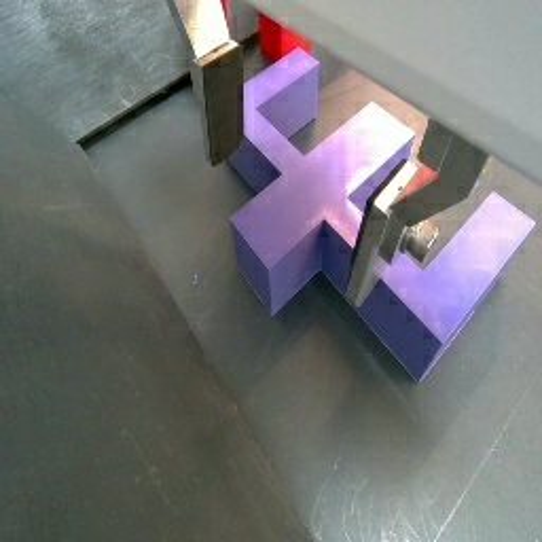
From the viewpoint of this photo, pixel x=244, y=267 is 17.0 cm away.
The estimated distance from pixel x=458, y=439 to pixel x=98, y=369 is 14.0 cm.
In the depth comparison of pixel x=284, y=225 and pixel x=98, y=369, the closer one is pixel x=98, y=369.
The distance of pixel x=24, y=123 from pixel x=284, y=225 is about 16.7 cm.
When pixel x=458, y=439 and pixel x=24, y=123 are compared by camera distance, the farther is pixel x=24, y=123.
